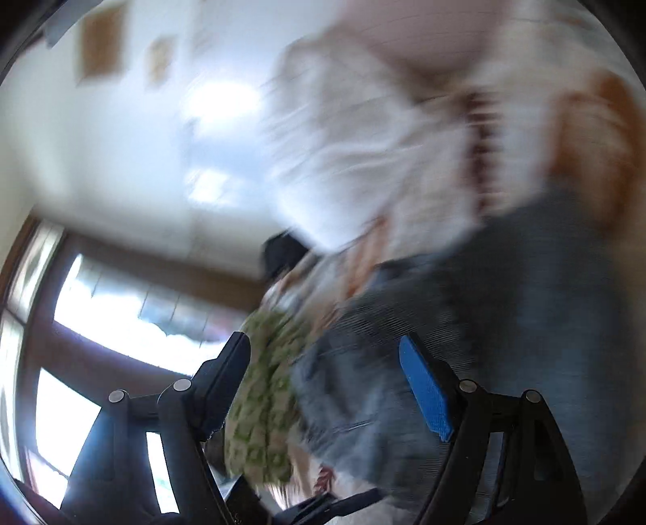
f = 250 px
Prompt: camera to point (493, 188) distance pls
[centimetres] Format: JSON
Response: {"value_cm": 16.3}

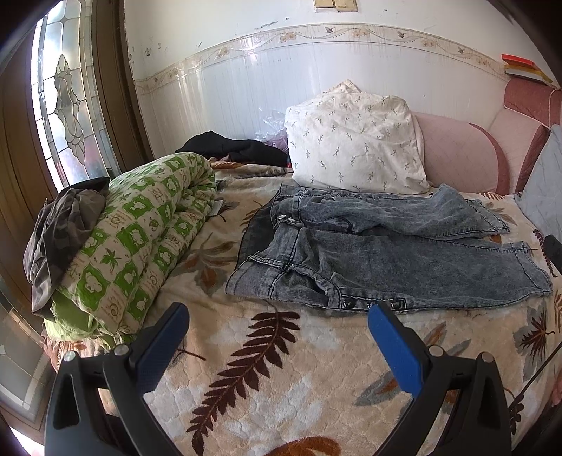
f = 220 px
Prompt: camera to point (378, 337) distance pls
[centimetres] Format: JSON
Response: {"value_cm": 9.4}

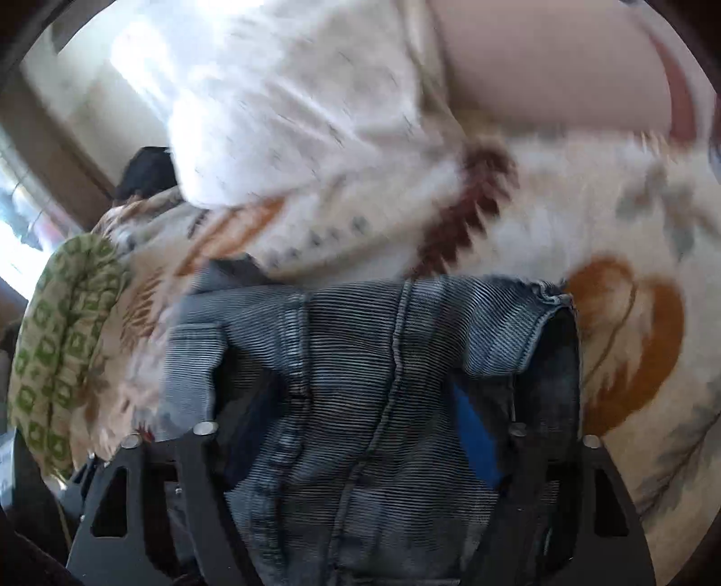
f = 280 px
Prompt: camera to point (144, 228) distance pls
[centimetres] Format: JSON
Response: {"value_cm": 40.5}

